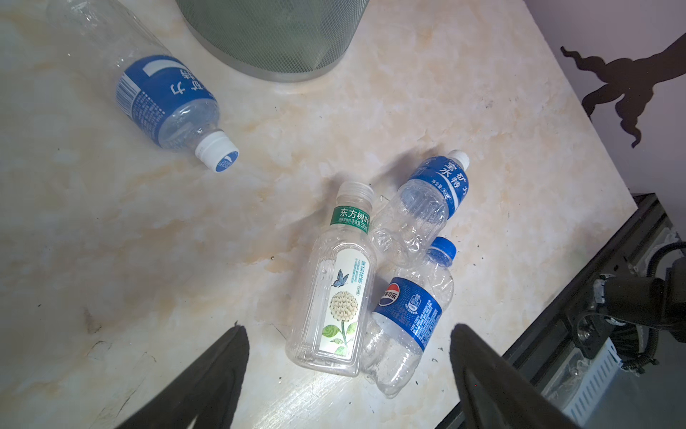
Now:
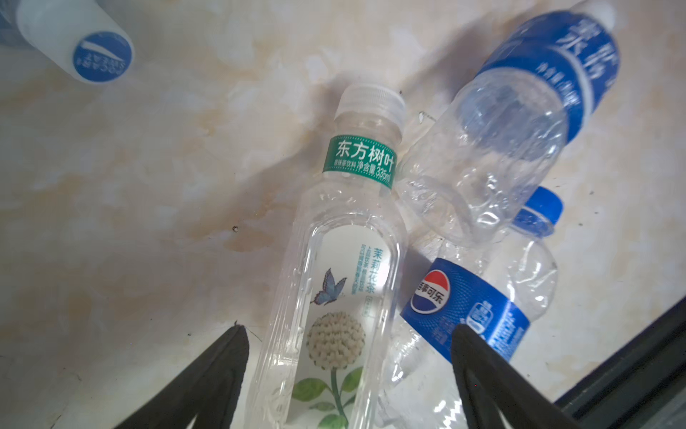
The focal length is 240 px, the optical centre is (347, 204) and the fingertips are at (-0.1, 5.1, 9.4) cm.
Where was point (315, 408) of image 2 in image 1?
[333, 341]
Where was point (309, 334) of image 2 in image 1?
[330, 302]
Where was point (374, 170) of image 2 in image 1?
[359, 224]
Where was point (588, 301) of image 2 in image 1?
[485, 314]
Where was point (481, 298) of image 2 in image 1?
[415, 293]
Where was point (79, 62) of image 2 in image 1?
[219, 164]
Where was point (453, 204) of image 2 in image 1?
[399, 242]
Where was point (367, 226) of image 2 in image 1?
[358, 250]
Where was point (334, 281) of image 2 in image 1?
[343, 275]
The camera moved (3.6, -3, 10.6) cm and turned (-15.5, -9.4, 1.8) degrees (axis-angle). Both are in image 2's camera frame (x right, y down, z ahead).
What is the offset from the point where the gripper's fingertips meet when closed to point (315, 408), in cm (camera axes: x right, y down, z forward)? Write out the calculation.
In image 1: (333, 341)
Lens distortion: small
With the camera's turn undone = (333, 341) rotated by (15.5, 9.4, -1.8) degrees = (375, 265)
Parallax in y = 265 - 408 = -143 px
Pixels from centre = 265 - 204 = 61 px
Depth = (focal length · move down - pixels from centre · move ahead) / parallax = (240 · (-3) - 61 · 10.6) / (-143) = (-720 - 646.6) / (-143) = -1366.6 / (-143) = 9.6 cm
Right of the camera ≈ -1.3 cm
Down from the camera ≈ 7.6 cm
From the fingertips = (right, down, depth) - fingertips = (-1.3, 7.6, 9.6) - (-0.1, 5.1, 9.4) = (-1.2, 2.5, 0.2) cm
Between the fingers? no
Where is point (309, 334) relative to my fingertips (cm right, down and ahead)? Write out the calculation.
In image 1: (330, 302)
Lens distortion: small
With the camera's turn undone = (330, 302) rotated by (15.5, 9.4, -1.8) degrees = (371, 232)
Parallax in y = 232 - 334 = -102 px
Pixels from centre = 232 - 204 = 28 px
Depth = (focal length · move down - pixels from centre · move ahead) / parallax = (240 · (-3) - 28 · 10.6) / (-102) = (-720 - 296.8) / (-102) = -1016.8 / (-102) = 10.0 cm
Right of the camera ≈ -1.6 cm
Down from the camera ≈ 5.1 cm
From the fingertips = (right, down, depth) - fingertips = (-1.6, 5.1, 10.0) - (-0.1, 5.1, 9.4) = (-1.5, 0.0, 0.6) cm
Between the fingers? maybe
